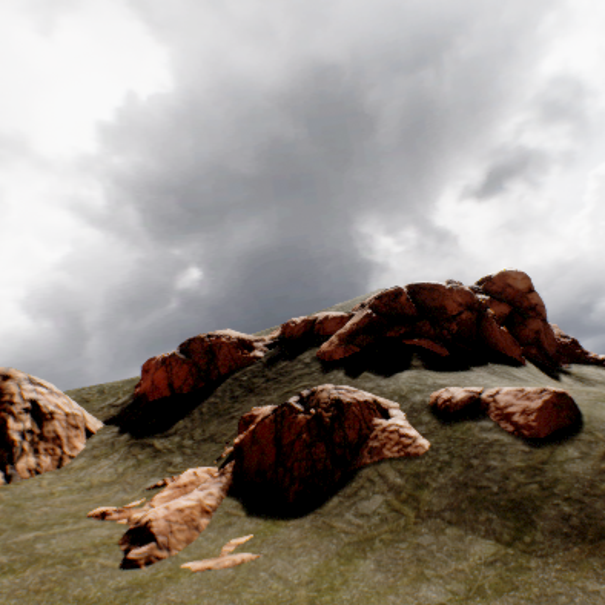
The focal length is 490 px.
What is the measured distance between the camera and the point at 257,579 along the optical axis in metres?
12.1

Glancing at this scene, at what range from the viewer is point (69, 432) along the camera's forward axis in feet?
83.0

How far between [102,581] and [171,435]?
1191 cm

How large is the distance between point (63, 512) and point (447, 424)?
44.2 feet

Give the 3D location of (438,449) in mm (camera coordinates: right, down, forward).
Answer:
(4529, 4838, 15870)

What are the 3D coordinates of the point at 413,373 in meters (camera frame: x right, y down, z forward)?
(5.12, 3.27, 21.84)

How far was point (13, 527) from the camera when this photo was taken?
16548mm

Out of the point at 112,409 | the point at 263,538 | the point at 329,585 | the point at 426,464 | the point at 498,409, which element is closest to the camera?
the point at 329,585

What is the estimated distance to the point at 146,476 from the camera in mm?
20713

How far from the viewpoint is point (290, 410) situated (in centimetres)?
1868

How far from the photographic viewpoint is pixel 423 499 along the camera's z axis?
13944 millimetres

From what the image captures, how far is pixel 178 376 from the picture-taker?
2973 centimetres

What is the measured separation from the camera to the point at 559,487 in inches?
497

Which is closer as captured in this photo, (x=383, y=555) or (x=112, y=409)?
(x=383, y=555)

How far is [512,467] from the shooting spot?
13.9m

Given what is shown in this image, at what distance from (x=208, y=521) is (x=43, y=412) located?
42.4 feet

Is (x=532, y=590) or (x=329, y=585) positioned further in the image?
(x=329, y=585)

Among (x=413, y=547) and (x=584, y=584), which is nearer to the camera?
(x=584, y=584)

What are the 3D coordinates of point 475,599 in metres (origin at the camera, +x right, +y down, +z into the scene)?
(3.65, 6.21, 10.11)

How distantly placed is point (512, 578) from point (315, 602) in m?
4.31

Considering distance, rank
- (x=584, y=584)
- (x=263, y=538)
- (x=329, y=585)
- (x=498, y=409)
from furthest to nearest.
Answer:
1. (x=498, y=409)
2. (x=263, y=538)
3. (x=329, y=585)
4. (x=584, y=584)

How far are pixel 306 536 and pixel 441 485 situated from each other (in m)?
4.10

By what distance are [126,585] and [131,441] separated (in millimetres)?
13199
